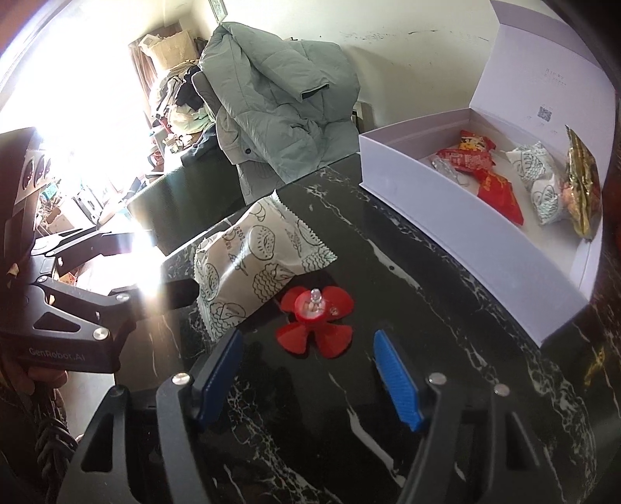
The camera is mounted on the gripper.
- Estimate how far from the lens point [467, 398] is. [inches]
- ~2.5in.
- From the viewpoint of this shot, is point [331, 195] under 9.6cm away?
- No.
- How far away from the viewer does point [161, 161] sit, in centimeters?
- ~213.6cm.
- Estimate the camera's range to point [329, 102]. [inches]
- ~24.8in.
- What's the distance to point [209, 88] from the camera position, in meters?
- ~0.505m.
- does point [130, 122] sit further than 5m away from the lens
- No.
